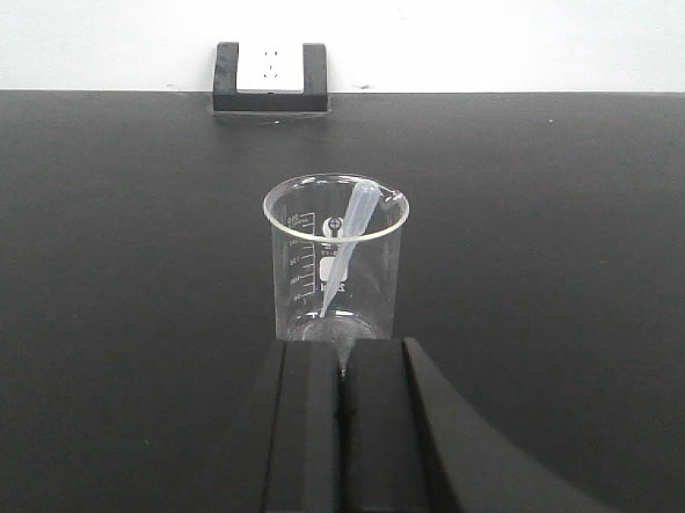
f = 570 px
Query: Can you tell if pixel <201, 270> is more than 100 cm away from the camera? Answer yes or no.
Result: no
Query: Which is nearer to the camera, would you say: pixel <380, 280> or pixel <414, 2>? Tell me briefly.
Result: pixel <380, 280>
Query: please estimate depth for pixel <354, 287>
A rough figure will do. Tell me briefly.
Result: Looks like 29 cm.
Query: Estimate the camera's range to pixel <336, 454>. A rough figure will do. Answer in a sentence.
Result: It's 8 cm away.
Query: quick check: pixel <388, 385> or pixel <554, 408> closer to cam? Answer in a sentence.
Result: It looks like pixel <388, 385> is nearer.
